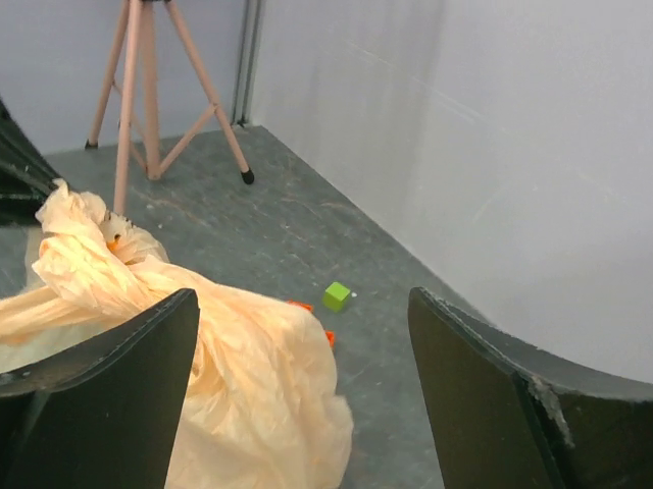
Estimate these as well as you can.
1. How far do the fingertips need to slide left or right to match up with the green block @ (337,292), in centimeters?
From here, 3.9 centimeters to the right.
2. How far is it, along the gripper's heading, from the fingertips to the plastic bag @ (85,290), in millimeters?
33 millimeters along the approach axis.
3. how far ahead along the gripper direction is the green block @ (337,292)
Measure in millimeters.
Estimated 228 millimeters.
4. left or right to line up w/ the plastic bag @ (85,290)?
Left, that's it.
